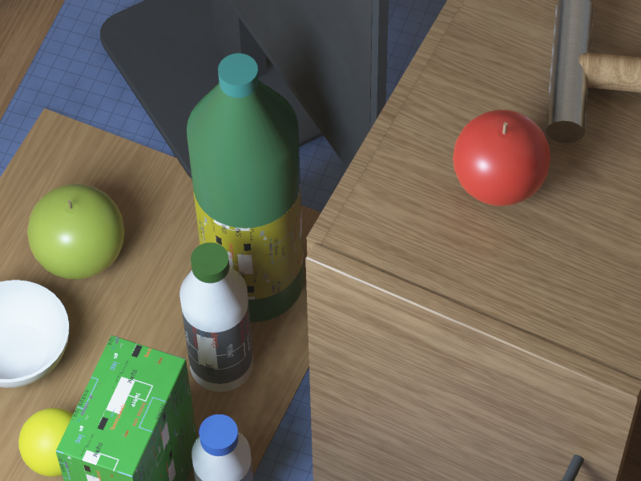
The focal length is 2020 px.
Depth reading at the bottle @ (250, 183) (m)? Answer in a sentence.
The depth of the bottle @ (250, 183) is 1.58 m.
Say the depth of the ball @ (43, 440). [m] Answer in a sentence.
The scene depth at the ball @ (43, 440) is 1.65 m.
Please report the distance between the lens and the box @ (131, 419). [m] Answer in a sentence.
Measured from the camera, the box @ (131, 419) is 1.54 m away.
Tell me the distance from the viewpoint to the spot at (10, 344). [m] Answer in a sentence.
The camera is separated from the spot at (10, 344) by 1.75 m.
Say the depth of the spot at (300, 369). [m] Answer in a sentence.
In camera coordinates, the spot at (300, 369) has a depth of 1.74 m.
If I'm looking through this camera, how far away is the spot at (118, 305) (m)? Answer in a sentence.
The distance between the lens and the spot at (118, 305) is 1.78 m.
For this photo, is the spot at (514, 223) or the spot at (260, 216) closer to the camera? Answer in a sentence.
Of the spot at (260, 216) and the spot at (514, 223), the one nearer the lens is the spot at (514, 223).
